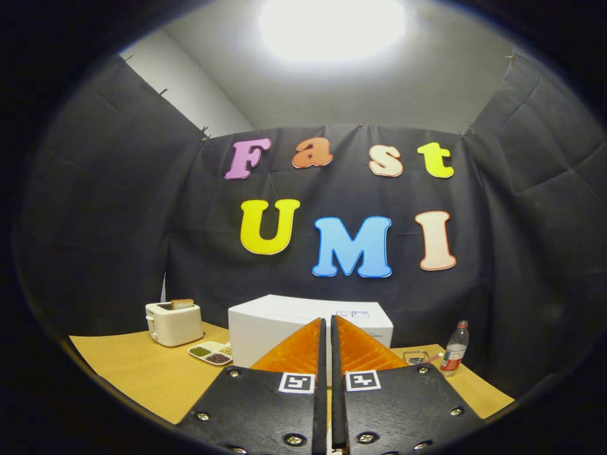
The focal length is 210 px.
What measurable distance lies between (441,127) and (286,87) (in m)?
2.09

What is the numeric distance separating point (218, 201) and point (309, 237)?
1.903ft

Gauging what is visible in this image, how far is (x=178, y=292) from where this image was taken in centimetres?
94.6

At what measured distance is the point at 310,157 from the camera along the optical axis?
111.4cm

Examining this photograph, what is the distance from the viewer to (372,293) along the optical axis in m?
0.76

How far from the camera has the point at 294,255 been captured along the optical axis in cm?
92.0

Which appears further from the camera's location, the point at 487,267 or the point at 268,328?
the point at 487,267

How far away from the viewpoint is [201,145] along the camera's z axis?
1261 millimetres

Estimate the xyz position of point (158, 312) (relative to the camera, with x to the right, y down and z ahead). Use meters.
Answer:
(-0.485, 0.304, 0.497)

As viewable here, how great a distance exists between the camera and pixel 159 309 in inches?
20.50

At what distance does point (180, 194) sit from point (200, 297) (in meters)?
0.71

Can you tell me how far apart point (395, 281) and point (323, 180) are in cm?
65.7

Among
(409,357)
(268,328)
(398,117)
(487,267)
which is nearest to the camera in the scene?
(268,328)

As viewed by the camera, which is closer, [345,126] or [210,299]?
[210,299]

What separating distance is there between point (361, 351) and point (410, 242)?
0.81 metres

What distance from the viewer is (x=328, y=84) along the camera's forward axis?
190.9 cm

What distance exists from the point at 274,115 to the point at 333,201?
2446 mm

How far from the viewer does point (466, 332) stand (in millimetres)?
338

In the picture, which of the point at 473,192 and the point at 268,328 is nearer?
the point at 268,328

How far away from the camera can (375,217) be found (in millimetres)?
877

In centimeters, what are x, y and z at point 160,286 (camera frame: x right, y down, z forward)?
(-82.8, 36.8, 93.4)

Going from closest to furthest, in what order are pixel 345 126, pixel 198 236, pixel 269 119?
1. pixel 198 236
2. pixel 345 126
3. pixel 269 119

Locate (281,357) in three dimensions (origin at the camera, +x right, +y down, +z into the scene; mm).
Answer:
(-14, 75, 86)
